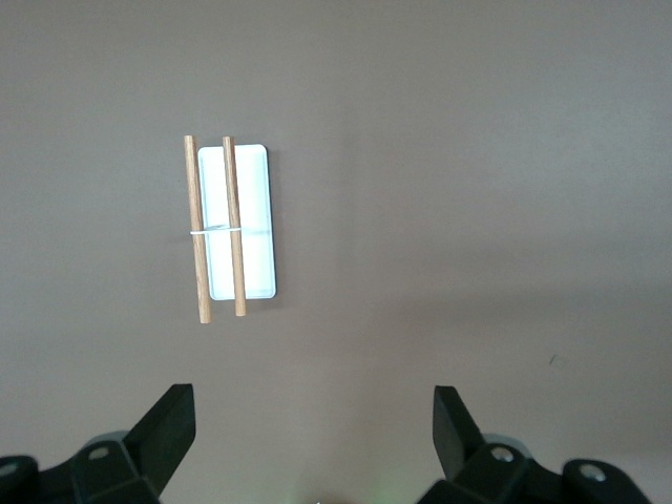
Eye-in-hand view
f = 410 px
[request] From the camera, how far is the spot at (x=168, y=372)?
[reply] The range from the camera to the spot at (x=168, y=372) is 68 centimeters.
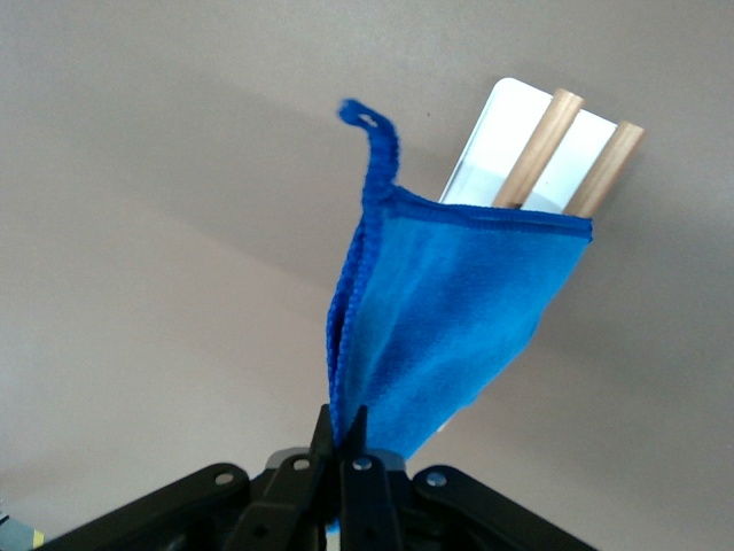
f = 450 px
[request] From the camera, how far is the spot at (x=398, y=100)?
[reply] The range from the camera to the spot at (x=398, y=100) is 36 centimeters.
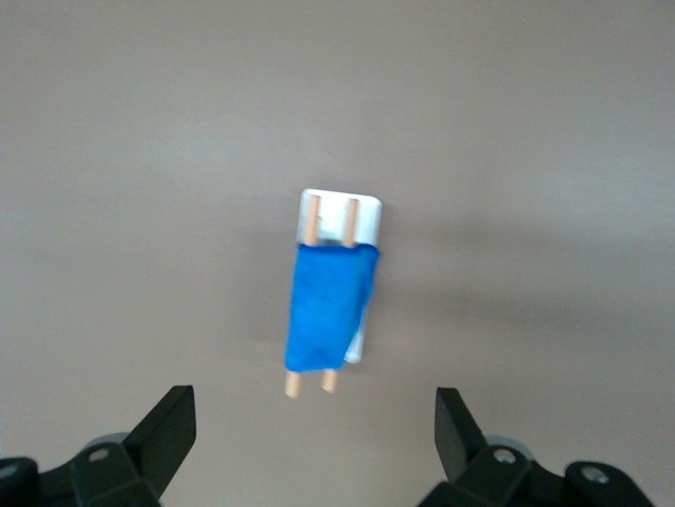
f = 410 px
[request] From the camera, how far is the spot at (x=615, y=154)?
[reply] The range from the camera to the spot at (x=615, y=154) is 54 centimeters.
